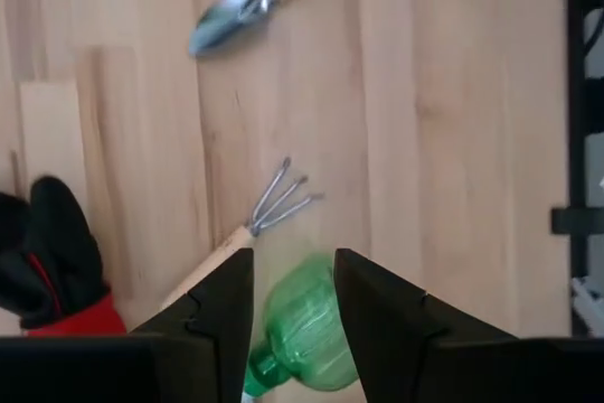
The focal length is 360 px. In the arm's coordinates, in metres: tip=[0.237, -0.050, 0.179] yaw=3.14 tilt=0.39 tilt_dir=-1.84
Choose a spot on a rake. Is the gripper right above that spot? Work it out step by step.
Rake: pixel (272, 207)
Going straight down, the gripper lands at: (253, 234)
Error right in the picture: about 0.017 m
Error up in the picture: about 0.021 m
Picture right, in the arm's axes = (cos(yaw), sin(yaw)) = (cos(3.14), sin(3.14)) = (-1.000, 0.002)
Picture up, in the arm's axes = (-sin(yaw), cos(yaw)) = (-0.002, -1.000)
Move = error right * picture right + error up * picture up = 0.017 * (-1.000, 0.002) + 0.021 * (-0.002, -1.000) = (-0.017, -0.021) m
New position = tip + move = (0.237, -0.050) + (-0.017, -0.021) = (0.220, -0.071) m
Distance to move = sqrt((-0.017)^2 + (-0.021)^2) = 0.027 m
Lined up (within 0.02 m)? 0.027 >= 0.02, so no
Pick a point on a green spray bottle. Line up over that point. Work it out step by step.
Green spray bottle: pixel (304, 329)
Going straight down, the gripper lands at: (253, 234)
Error right in the picture: about 0.030 m
Error up in the picture: about -0.060 m
Picture right, in the arm's axes = (cos(yaw), sin(yaw)) = (cos(3.14), sin(3.14)) = (-1.000, 0.002)
Picture up, in the arm's axes = (-sin(yaw), cos(yaw)) = (-0.002, -1.000)
Move = error right * picture right + error up * picture up = 0.030 * (-1.000, 0.002) + (-0.060) * (-0.002, -1.000) = (-0.030, 0.060) m
New position = tip + move = (0.237, -0.050) + (-0.030, 0.060) = (0.207, 0.010) m
Distance to move = sqrt((-0.030)^2 + 0.060^2) = 0.067 m
Lined up before moving (within 0.02 m)? 0.067 >= 0.02, so no
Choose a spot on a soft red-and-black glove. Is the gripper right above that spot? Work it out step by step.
Soft red-and-black glove: pixel (5, 252)
Going straight down, the gripper lands at: (253, 234)
Error right in the picture: about -0.164 m
Error up in the picture: about -0.008 m
Picture right, in the arm's axes = (cos(yaw), sin(yaw)) = (cos(3.14), sin(3.14)) = (-1.000, 0.002)
Picture up, in the arm's axes = (-sin(yaw), cos(yaw)) = (-0.002, -1.000)
Move = error right * picture right + error up * picture up = -0.164 * (-1.000, 0.002) + (-0.008) * (-0.002, -1.000) = (0.164, 0.008) m
New position = tip + move = (0.237, -0.050) + (0.164, 0.008) = (0.401, -0.042) m
Distance to move = sqrt(0.164^2 + 0.008^2) = 0.164 m
Lined up (within 0.02 m)? 0.164 >= 0.02, so no
